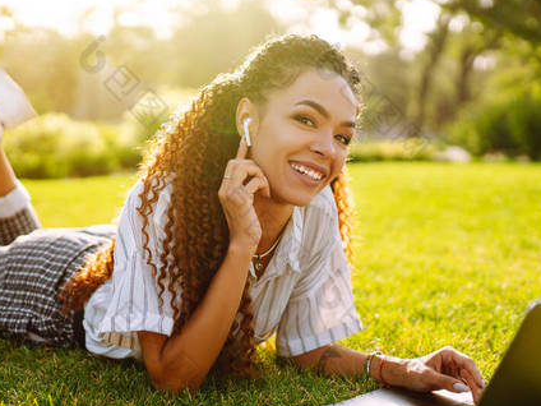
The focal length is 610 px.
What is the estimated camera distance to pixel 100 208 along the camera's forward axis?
8.87m

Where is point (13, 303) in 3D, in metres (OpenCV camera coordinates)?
(-1.39, 0.54, 3.27)

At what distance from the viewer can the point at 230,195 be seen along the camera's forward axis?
2.29 meters

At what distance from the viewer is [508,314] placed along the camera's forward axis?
3893mm

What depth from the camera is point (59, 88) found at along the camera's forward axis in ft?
158

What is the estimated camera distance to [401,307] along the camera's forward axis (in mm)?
4119

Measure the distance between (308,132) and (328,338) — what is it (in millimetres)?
1030

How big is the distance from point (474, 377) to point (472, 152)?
1831 centimetres

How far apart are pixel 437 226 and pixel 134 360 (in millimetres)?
5278

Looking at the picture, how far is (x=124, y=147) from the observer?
16346mm

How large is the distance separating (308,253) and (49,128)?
13.8 meters

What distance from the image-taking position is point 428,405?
236 cm

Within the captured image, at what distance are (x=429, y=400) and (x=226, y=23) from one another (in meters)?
53.5

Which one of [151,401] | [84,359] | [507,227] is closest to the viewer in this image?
[151,401]

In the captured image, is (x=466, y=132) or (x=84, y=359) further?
(x=466, y=132)

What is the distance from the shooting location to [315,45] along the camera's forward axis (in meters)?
2.55

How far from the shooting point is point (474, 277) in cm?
501

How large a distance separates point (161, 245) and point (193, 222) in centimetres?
16

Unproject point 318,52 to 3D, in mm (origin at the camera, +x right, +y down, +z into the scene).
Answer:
(196, -615, 2535)

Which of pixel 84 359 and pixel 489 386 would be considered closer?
pixel 489 386

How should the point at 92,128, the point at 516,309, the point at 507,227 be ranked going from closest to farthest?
the point at 516,309 → the point at 507,227 → the point at 92,128

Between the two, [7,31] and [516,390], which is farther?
[7,31]

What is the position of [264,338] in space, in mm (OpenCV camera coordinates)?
(-28, 657, 2965)
